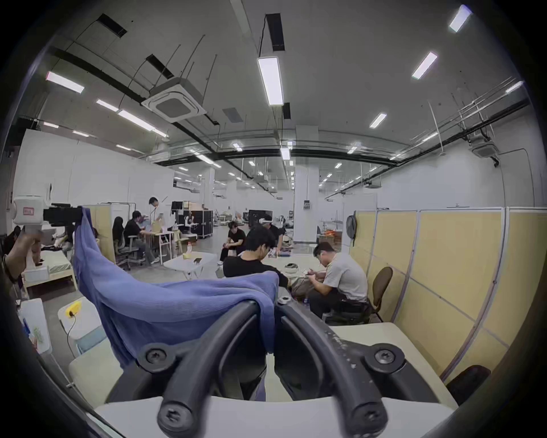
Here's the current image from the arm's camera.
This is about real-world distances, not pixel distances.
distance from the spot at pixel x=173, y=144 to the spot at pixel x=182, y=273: 7.24 m
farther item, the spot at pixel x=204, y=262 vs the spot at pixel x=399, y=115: The spot at pixel x=399, y=115
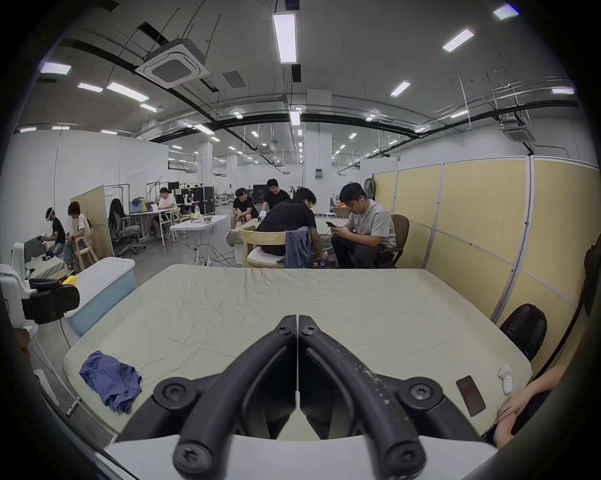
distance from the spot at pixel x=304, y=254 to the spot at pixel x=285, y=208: 0.41 m
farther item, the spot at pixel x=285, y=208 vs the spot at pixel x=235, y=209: The spot at pixel x=235, y=209
